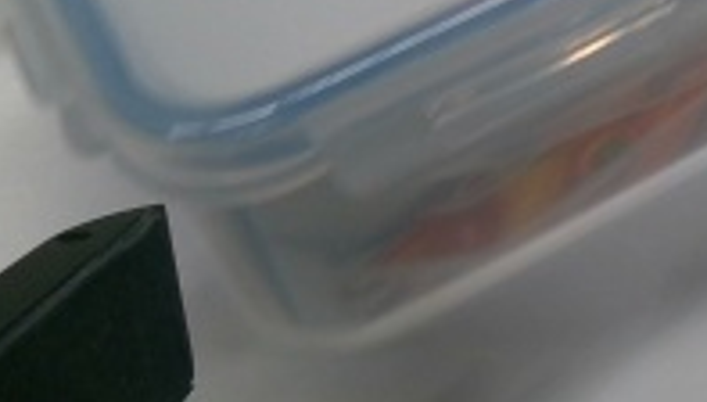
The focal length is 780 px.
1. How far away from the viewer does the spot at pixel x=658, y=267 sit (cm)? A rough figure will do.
14 cm
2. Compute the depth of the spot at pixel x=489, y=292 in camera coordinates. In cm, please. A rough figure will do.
15 cm
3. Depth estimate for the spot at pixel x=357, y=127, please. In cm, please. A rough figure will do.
9 cm
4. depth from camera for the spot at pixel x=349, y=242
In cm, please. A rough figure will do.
13 cm
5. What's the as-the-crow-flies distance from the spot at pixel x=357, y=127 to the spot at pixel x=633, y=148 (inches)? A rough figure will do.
3 in
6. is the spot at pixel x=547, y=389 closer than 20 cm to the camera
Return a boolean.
True
